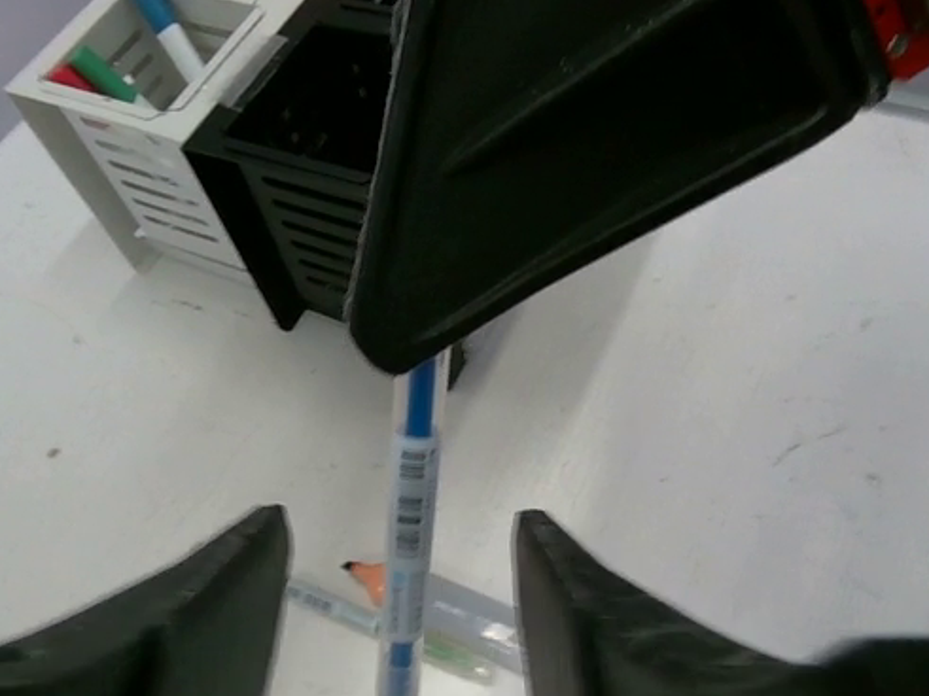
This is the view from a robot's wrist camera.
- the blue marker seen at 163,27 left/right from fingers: Left: 0.12 meters.
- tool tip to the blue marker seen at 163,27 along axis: 0.30 meters.
